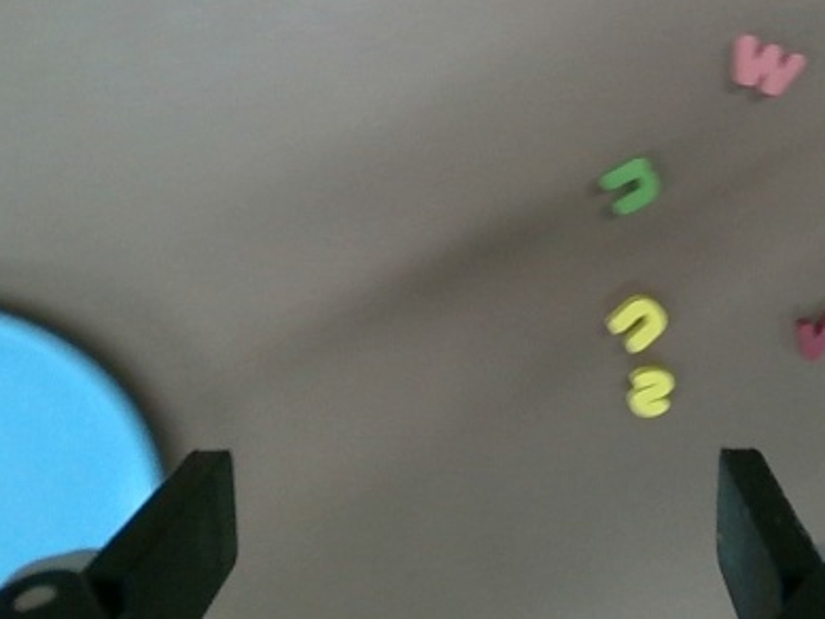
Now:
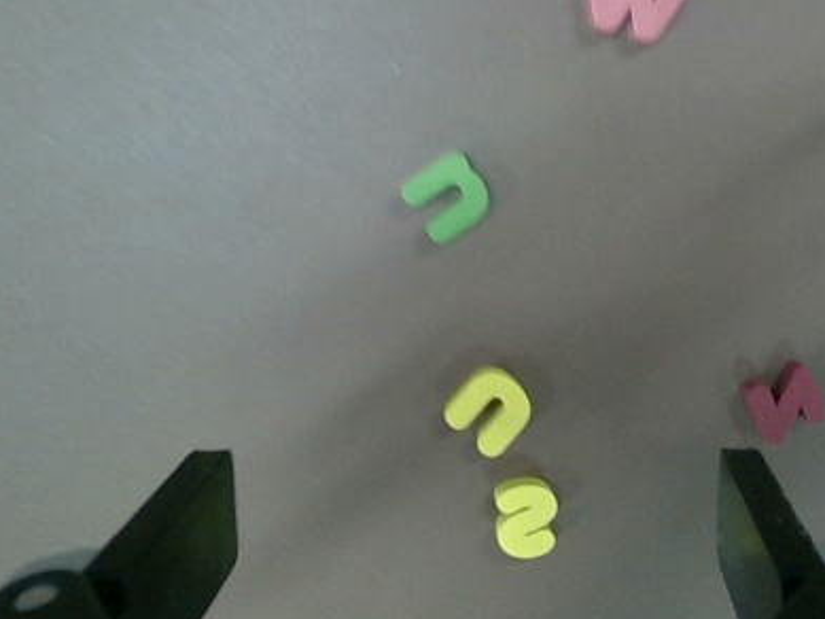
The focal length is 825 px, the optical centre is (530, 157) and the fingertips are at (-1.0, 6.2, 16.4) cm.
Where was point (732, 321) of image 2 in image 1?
[798, 281]
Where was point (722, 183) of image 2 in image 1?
[805, 192]
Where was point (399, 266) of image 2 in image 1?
[590, 225]
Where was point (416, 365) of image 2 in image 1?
[592, 289]
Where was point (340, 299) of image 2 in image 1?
[551, 244]
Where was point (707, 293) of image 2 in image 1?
[784, 261]
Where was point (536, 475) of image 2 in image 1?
[662, 365]
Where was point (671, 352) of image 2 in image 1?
[756, 297]
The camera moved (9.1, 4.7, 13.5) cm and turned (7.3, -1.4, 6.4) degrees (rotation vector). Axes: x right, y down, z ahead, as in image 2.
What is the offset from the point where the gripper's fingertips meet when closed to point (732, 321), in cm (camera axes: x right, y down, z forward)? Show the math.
In image 1: (798, 281)
Lens distortion: small
Without the rotation = (798, 281) rotated by (-7.3, 1.4, -6.4) degrees = (846, 359)
Shift in x = 846 - 732 = 114 px
Pixels from centre = 846 - 530 = 316 px
Depth = (focal length · move right - pixels from centre · move ahead) / shift = (825 · 9.1 - 316 · 13.5) / 114 = (7507.5 - 4266) / 114 = 3241.5 / 114 = 28.4 cm
Right of the camera = (x - centre x) · depth / focal length = (732 - 530) · 28.4 / 825 = 7.0 cm
Down from the camera = (y - centre y) · depth / focal length = (321 - 157) · 28.4 / 825 = 5.6 cm
Offset = (right, down, depth) - fingertips = (7.0, 5.6, 28.4) - (-1.0, 6.2, 16.4) = (8.0, -0.6, 12.0) cm
Would the fingertips close on that exact spot? no
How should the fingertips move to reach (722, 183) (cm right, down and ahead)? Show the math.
In image 1: (805, 192)
Lens distortion: small
Without the rotation = (805, 192) rotated by (-7.3, 1.4, -6.4) degrees = (839, 266)
Shift in x = 839 - 722 = 117 px
Pixels from centre = 839 - 530 = 309 px
Depth = (focal length · move right - pixels from centre · move ahead) / shift = (825 · 9.1 - 309 · 13.5) / 117 = (7507.5 - 4171.5) / 117 = 3336 / 117 = 28.5 cm
Right of the camera = (x - centre x) · depth / focal length = (722 - 530) · 28.5 / 825 = 6.6 cm
Down from the camera = (y - centre y) · depth / focal length = (183 - 157) · 28.5 / 825 = 0.9 cm
Offset = (right, down, depth) - fingertips = (6.6, 0.9, 28.5) - (-1.0, 6.2, 16.4) = (7.6, -5.3, 12.1) cm
Would the fingertips close on that exact spot? no
